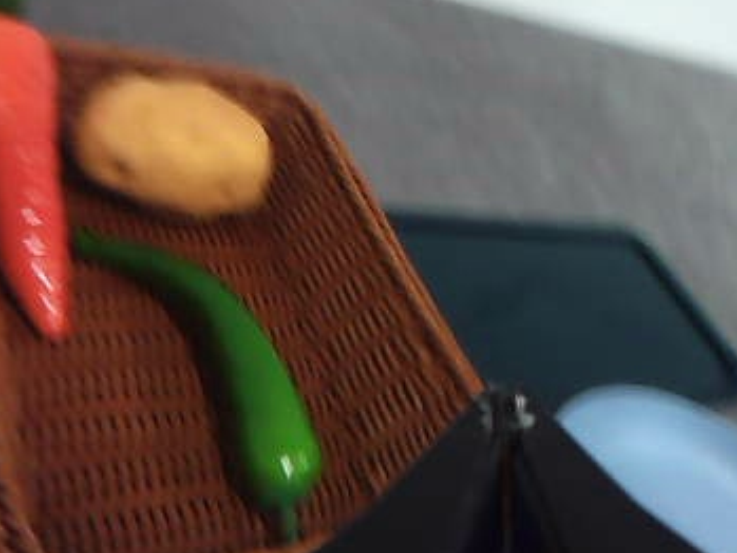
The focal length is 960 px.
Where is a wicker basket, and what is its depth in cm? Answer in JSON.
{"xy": [98, 499], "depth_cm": 34.1}
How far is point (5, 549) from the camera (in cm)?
25.9
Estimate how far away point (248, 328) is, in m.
0.399
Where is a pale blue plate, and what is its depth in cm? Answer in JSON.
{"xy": [685, 463], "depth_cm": 53.0}
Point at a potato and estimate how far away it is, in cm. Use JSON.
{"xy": [167, 142], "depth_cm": 44.0}
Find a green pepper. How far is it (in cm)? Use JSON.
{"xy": [275, 452], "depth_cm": 35.5}
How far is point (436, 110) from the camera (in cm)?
71.5
